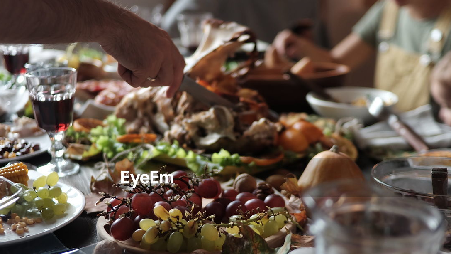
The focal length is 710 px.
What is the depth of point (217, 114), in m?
1.269
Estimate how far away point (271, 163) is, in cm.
121.8
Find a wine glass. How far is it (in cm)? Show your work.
Location: (54, 111)
Edge pixels: (49, 67), (60, 175)
Apparent size = sqrt((60 - 49)^2 + (175 - 67)^2) = 109 px
Physical size: about 18.1 cm
Distance from the camera = focal length * physical size / apparent size = 710 * 18.1 / 109 = 117.9 cm
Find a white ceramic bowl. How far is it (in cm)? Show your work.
Location: (347, 104)
Edge pixels: (310, 105), (397, 99)
Apparent size = sqrt((397 - 310)^2 + (105 - 99)^2) = 87 px
Physical size: about 18.7 cm
Distance from the camera = focal length * physical size / apparent size = 710 * 18.7 / 87 = 152.6 cm
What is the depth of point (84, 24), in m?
1.010
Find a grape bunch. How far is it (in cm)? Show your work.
Location: (187, 215)
Edge pixels: (100, 214), (288, 214)
Apparent size = 288 - 100 = 188 px
Physical size: about 25.0 cm
Distance from the camera = focal length * physical size / apparent size = 710 * 25.0 / 188 = 94.4 cm
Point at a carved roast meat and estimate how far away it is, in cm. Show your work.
Location: (200, 115)
Edge pixels: (127, 127), (256, 91)
Apparent size = sqrt((256 - 127)^2 + (127 - 91)^2) = 134 px
Physical size: about 25.2 cm
Distance from the camera = focal length * physical size / apparent size = 710 * 25.2 / 134 = 133.5 cm
